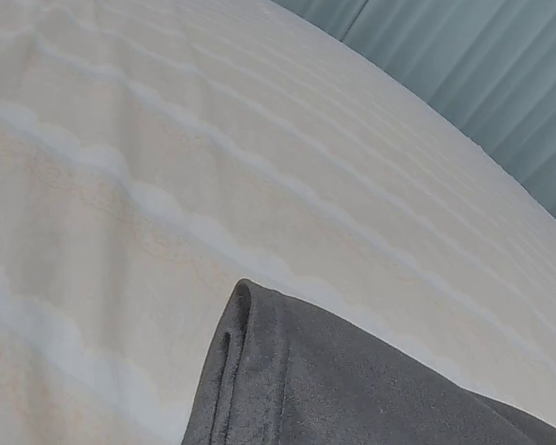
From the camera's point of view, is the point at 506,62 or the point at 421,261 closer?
the point at 421,261

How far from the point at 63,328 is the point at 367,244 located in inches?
6.54

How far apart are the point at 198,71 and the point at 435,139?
1.626ft

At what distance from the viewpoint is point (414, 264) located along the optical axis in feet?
0.727

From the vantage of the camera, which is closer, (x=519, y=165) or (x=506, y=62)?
(x=506, y=62)

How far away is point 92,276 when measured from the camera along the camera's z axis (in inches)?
4.21

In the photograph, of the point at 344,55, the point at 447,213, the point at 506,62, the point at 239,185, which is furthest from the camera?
the point at 506,62

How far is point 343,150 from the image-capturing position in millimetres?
308

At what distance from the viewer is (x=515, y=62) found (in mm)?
1215

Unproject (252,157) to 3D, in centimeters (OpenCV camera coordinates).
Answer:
(-1.6, -4.0, 21.8)

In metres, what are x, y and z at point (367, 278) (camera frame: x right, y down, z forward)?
(0.048, 0.029, 0.183)

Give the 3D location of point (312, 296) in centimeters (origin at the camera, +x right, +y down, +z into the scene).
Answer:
(1.5, 3.2, 15.1)

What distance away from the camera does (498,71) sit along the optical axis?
125.0 centimetres

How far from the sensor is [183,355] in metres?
0.103

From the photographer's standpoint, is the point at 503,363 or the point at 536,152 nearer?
the point at 503,363

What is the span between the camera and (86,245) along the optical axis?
0.376ft

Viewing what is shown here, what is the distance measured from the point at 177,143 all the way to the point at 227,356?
124 mm

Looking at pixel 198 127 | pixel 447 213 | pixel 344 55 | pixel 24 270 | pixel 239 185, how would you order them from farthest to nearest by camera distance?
pixel 344 55, pixel 447 213, pixel 198 127, pixel 239 185, pixel 24 270

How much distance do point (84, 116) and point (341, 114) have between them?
288mm

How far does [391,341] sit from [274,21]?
79.3 centimetres

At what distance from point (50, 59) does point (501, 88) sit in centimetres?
155.7

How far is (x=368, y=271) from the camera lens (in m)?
0.188

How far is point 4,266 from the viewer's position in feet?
0.303
